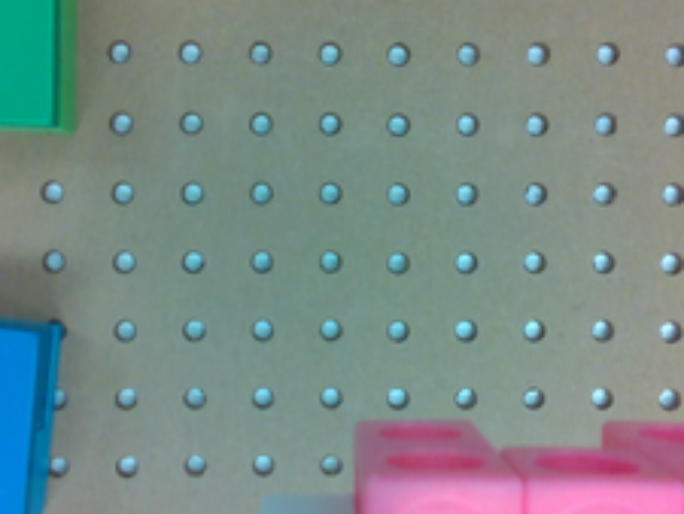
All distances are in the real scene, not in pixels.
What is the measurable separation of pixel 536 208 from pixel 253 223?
0.105 meters

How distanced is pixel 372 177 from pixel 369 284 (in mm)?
39

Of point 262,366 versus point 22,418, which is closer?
point 22,418

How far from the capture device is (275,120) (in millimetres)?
343

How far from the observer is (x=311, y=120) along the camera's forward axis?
13.51 inches

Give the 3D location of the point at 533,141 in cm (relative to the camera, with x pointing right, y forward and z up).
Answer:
(7.1, 34.6, 4.2)

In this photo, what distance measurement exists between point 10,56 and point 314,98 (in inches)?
4.12

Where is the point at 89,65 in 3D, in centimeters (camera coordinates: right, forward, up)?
(-9.1, 34.1, 6.9)

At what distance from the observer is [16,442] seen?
1.037ft

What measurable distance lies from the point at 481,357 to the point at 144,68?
0.535 feet

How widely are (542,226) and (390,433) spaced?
0.218 meters

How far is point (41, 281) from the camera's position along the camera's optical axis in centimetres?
34.3

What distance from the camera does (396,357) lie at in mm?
347

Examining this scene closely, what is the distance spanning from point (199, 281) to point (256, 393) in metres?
0.047

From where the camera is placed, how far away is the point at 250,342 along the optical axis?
0.345 m

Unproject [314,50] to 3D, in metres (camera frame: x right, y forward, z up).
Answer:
(-0.010, 0.342, 0.075)

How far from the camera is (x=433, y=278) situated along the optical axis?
0.346m

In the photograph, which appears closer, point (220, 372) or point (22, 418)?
point (22, 418)

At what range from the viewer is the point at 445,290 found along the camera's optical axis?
13.63 inches

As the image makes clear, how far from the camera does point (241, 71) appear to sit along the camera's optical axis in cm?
34.2
